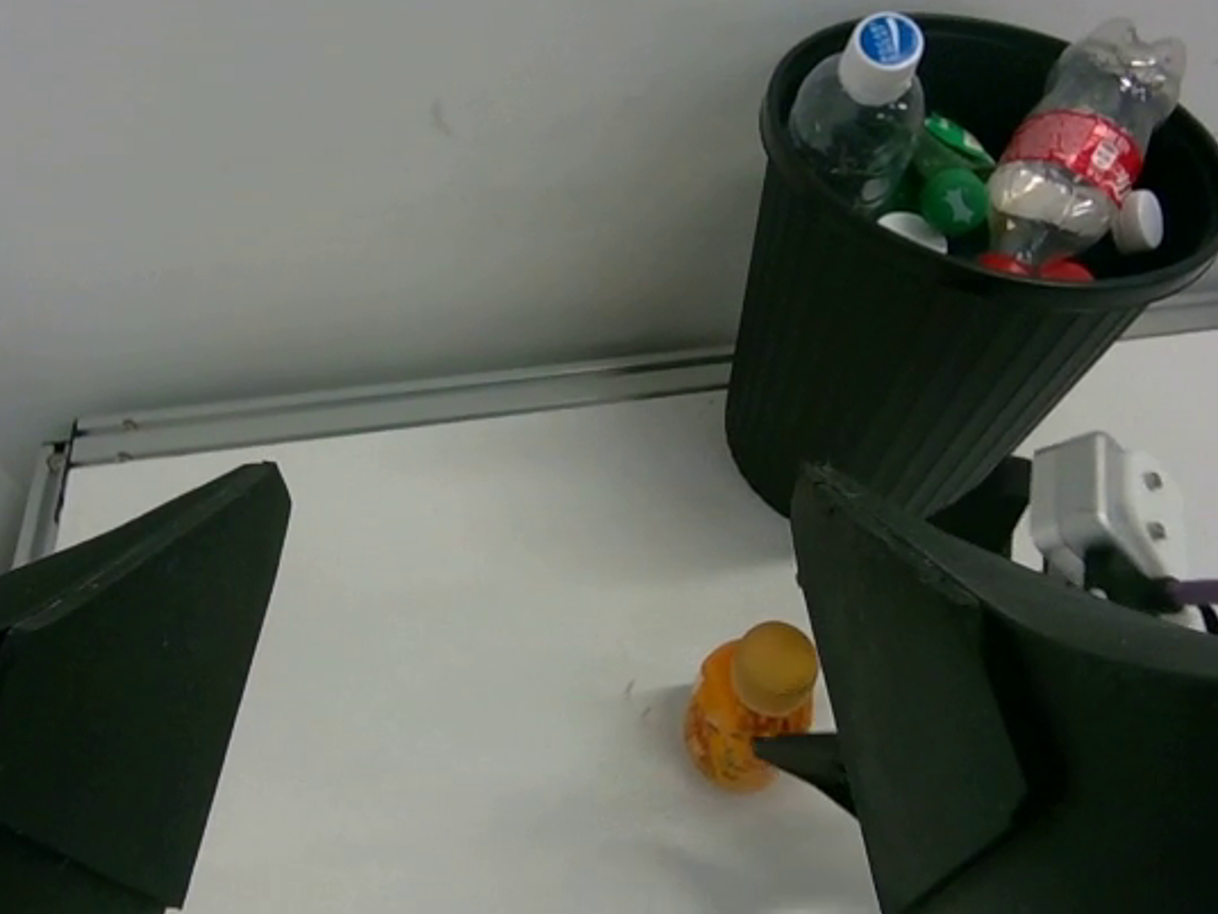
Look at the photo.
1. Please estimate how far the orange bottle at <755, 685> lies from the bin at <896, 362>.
Measured in 3D, the distance from the orange bottle at <755, 685> to the bin at <896, 362> is 0.177 m.
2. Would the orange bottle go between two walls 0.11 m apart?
Yes
